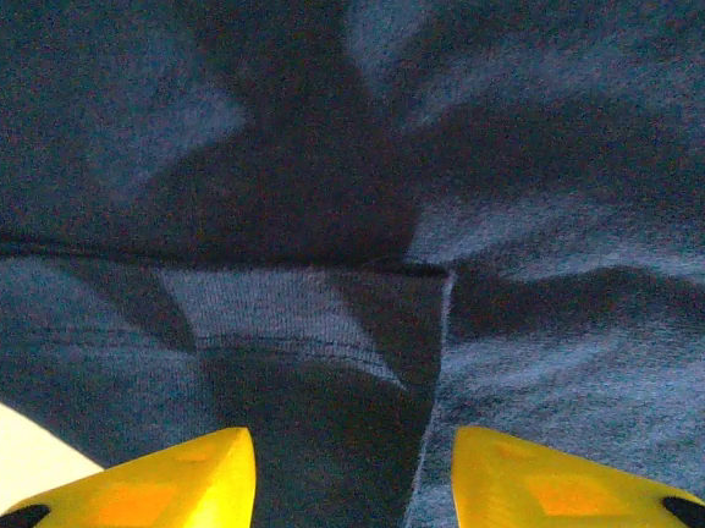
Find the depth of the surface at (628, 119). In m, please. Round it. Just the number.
0.08

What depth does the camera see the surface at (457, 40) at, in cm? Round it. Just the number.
8

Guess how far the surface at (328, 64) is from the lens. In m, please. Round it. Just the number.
0.08

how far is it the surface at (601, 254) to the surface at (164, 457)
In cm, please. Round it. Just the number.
9

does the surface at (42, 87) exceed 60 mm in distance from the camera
Yes

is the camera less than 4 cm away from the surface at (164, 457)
No

